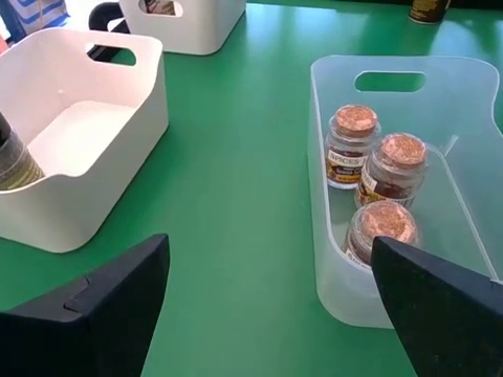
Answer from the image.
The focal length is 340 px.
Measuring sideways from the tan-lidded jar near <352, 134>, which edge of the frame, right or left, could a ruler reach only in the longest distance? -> left
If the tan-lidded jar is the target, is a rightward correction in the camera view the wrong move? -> no
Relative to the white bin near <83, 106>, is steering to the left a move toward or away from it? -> toward
